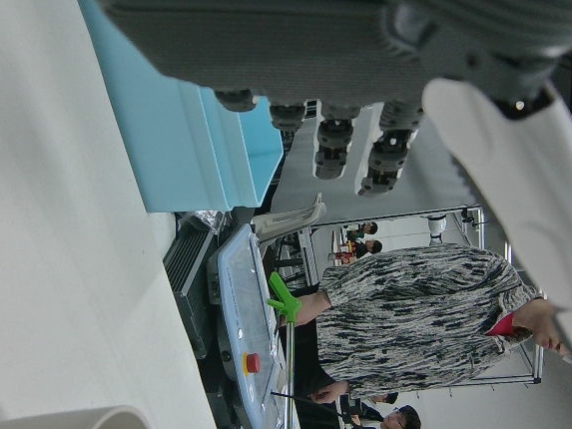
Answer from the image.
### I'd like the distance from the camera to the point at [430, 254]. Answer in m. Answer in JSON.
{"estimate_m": 1.412}

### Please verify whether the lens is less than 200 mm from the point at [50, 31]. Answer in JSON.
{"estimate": false}

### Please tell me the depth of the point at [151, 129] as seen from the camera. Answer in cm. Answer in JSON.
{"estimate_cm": 44.7}

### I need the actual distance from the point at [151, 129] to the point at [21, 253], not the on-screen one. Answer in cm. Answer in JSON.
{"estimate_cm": 18.3}

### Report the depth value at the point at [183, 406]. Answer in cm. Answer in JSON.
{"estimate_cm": 51.7}

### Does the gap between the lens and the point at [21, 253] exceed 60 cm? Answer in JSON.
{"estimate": false}

